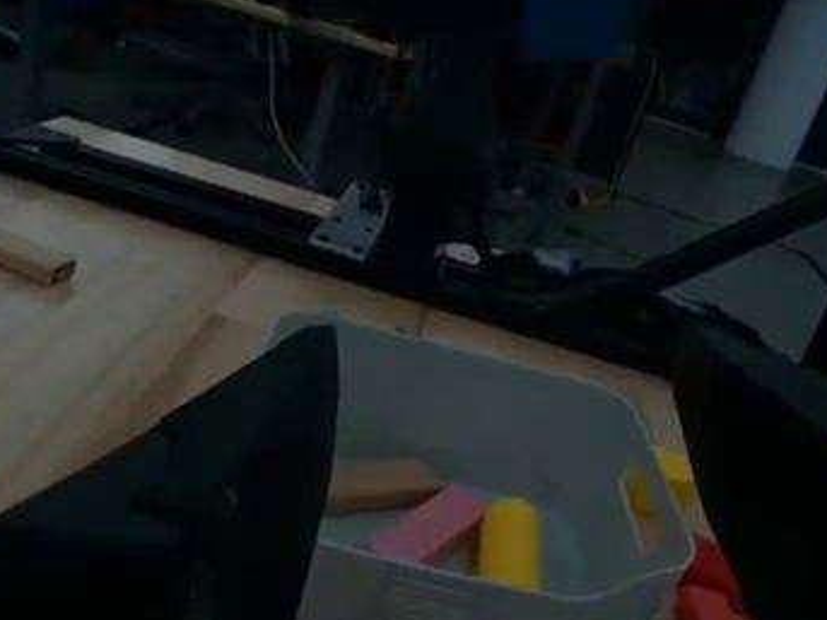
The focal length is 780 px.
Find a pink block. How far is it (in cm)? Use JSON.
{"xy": [442, 522], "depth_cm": 38.0}
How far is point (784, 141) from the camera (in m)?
4.82
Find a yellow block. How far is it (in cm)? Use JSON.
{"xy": [512, 522], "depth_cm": 38.4}
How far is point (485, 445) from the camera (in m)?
0.43
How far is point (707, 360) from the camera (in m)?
0.10
